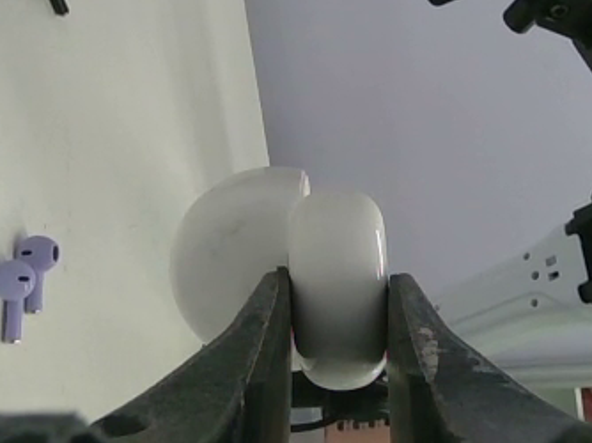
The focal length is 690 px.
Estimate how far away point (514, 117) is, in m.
0.829
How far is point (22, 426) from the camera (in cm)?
3.5
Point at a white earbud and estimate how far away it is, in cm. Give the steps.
Pixel: (337, 247)
Opposite edges: (338, 192), (338, 390)
Apparent span = 390 - 192 = 198 px
True span ≈ 4.0 cm
Distance = focal length × true span / apparent span = 690 × 4.0 / 198 = 13.9 cm
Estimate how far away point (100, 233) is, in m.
0.354
